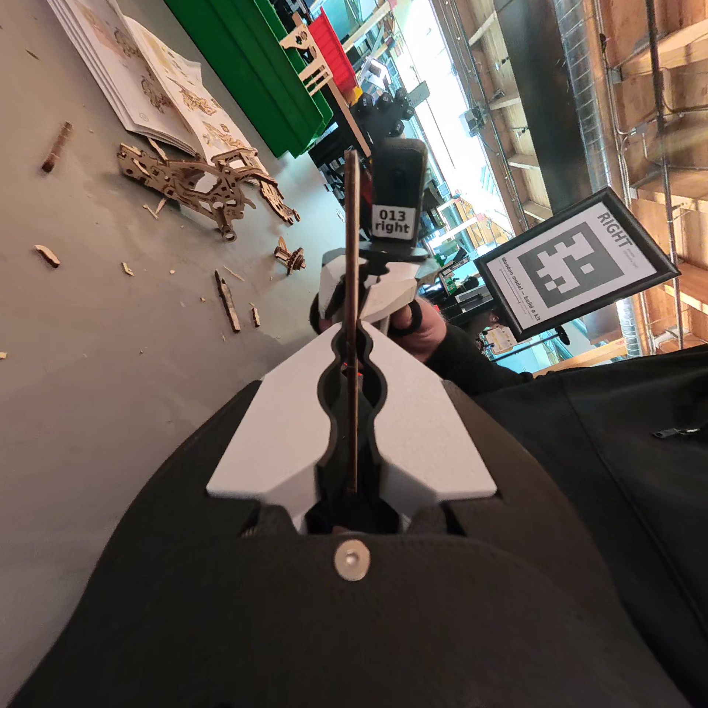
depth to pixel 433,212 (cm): 334
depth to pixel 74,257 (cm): 16
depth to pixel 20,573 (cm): 10
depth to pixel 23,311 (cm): 13
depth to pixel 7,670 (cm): 9
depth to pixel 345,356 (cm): 13
